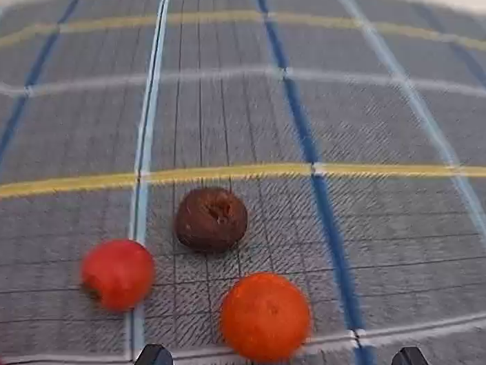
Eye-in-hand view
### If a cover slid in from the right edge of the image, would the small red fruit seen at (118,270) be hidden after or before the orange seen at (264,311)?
After

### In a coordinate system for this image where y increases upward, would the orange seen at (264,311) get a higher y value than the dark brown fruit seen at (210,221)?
No

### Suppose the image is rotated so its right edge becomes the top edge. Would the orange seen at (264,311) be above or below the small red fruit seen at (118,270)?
Above

